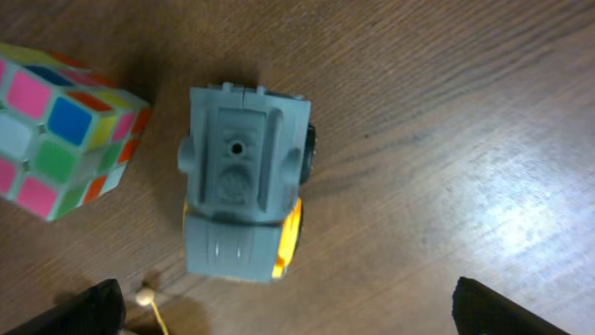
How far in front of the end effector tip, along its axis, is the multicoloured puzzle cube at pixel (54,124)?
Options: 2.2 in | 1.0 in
2.2 in
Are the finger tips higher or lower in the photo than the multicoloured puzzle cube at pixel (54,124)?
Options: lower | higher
lower
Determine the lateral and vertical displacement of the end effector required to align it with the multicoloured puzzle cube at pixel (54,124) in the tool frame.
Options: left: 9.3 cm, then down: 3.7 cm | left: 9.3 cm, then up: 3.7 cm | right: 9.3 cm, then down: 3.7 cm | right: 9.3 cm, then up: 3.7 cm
left: 9.3 cm, then up: 3.7 cm
